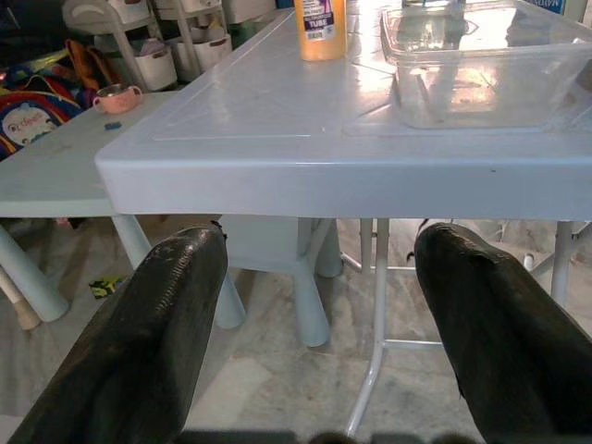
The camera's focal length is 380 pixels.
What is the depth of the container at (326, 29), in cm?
42.0
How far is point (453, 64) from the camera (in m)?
0.216
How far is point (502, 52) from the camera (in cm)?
20.2
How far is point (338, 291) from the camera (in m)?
1.075
